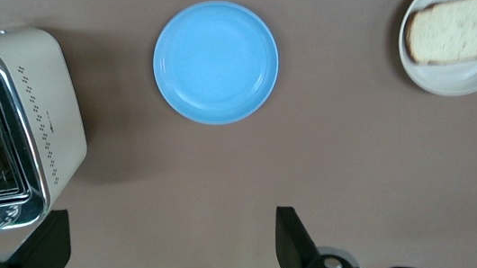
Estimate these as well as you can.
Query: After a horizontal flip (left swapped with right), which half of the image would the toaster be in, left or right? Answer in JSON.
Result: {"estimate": "right"}
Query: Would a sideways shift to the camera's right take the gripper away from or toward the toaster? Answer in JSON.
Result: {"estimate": "away from"}
